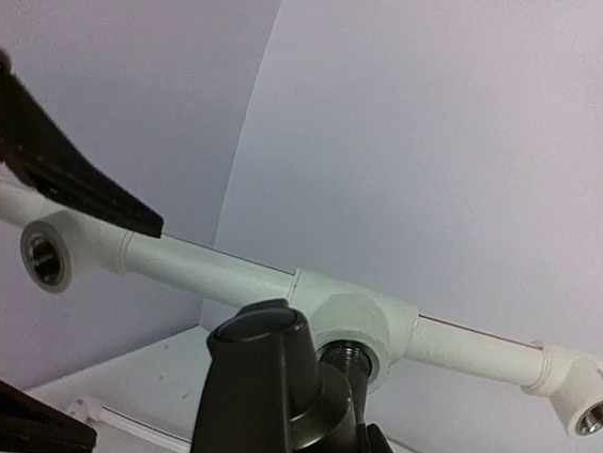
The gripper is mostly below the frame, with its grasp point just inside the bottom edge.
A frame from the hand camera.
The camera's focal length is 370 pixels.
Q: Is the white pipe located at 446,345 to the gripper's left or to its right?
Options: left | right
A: right
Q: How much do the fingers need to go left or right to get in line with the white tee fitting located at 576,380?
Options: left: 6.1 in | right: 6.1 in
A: right: 6.1 in
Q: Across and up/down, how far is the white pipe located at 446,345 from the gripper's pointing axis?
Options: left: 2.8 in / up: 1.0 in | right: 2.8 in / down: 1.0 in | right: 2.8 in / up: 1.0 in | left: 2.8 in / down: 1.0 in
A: right: 2.8 in / down: 1.0 in
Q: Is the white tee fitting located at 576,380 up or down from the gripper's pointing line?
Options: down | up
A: down
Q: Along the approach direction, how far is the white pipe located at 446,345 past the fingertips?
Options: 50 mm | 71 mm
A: 71 mm
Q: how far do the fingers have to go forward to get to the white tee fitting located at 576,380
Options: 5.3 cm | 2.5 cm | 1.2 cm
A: 5.3 cm
